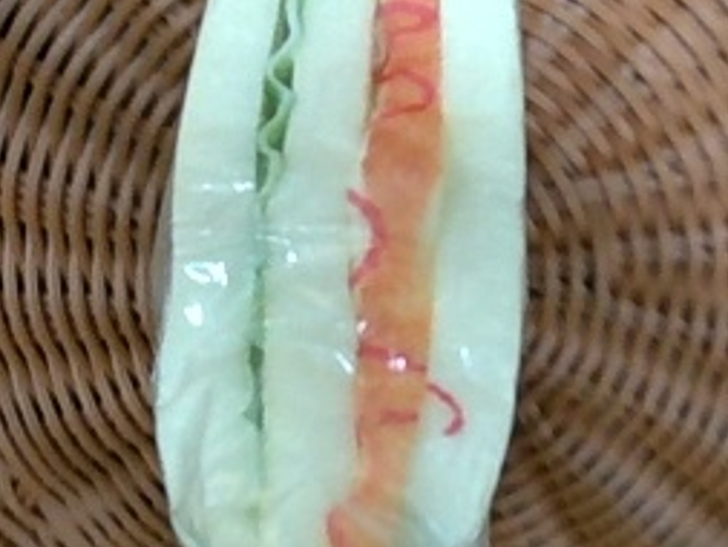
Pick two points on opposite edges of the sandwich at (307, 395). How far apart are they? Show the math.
Actual span: about 4.7 cm
Edges: (156, 395), (516, 395)
Span in pixels = 516 - 156 = 360 px
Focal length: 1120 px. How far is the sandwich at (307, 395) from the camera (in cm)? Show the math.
Distance from the camera = focal length * actual span / span in pixels = 1120 * 4.7 / 360 = 14.6 cm
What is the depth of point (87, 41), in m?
0.227
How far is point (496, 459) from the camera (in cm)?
14.4
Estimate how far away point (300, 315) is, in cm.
14.6
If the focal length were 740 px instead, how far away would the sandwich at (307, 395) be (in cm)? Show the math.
Distance from the camera = focal length * actual span / span in pixels = 740 * 4.7 / 360 = 9.7 cm
